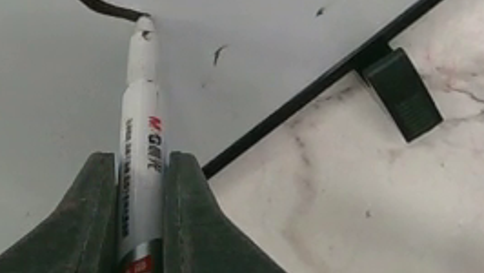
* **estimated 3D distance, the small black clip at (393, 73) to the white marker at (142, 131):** 8.8 centimeters
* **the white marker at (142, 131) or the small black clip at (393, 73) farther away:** the small black clip
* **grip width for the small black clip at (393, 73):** 1.3 centimeters
